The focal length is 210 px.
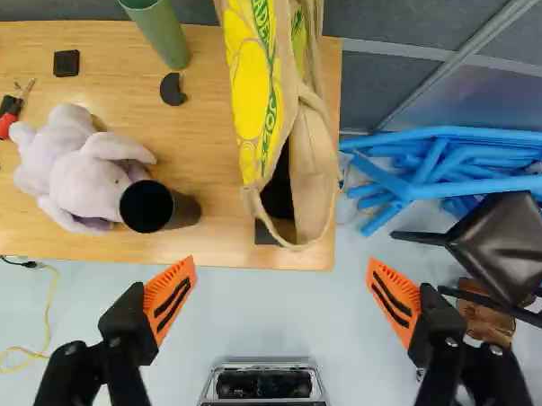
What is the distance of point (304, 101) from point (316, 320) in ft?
3.920

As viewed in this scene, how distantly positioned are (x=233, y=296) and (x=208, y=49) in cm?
107.8

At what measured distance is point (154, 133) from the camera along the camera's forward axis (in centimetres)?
54.5

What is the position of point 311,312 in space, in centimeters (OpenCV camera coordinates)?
(22.4, 60.7, 114.8)

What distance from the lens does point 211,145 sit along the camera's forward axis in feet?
1.779

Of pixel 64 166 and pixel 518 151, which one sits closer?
pixel 64 166

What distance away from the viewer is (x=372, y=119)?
1.054m

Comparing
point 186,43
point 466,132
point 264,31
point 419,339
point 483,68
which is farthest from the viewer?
point 466,132

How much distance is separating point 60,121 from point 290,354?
1312 mm

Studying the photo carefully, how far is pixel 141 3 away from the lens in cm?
45.1

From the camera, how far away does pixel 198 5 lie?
0.561m

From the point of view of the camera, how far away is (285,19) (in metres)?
0.259

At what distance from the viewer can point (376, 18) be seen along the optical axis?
1.811 feet

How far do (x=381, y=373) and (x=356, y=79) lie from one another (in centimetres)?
146.7

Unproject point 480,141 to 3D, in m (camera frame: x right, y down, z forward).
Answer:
(1.065, -0.313, 1.053)

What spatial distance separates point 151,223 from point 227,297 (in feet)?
2.949

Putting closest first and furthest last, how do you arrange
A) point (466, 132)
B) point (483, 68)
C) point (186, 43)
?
point (186, 43) < point (483, 68) < point (466, 132)

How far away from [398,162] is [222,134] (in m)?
1.015

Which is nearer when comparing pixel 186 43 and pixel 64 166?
pixel 64 166

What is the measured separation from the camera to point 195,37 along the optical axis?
570 millimetres

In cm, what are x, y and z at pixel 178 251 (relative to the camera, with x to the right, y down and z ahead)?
(-22.0, 11.6, 51.5)

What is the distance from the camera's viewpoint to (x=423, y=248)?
1188 millimetres

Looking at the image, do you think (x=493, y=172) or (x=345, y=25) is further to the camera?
(x=493, y=172)
